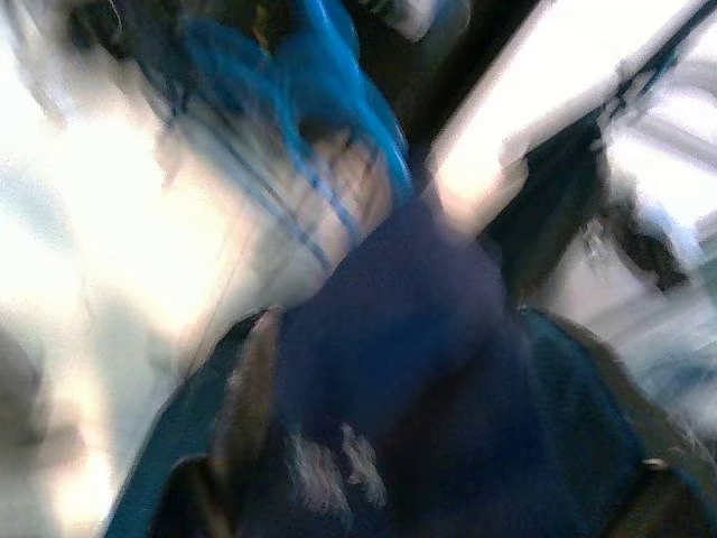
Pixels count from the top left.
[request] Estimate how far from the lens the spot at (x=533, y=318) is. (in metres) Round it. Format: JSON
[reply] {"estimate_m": 0.10}
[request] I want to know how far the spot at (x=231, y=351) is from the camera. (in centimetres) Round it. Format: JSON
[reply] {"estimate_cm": 9}
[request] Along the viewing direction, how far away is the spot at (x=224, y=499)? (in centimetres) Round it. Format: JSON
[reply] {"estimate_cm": 7}
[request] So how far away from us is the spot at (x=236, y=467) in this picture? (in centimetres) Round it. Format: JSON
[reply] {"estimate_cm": 7}
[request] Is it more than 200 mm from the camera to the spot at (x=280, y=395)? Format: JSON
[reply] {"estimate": false}
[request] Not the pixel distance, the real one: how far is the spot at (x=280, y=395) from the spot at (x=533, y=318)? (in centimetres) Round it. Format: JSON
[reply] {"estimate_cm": 6}
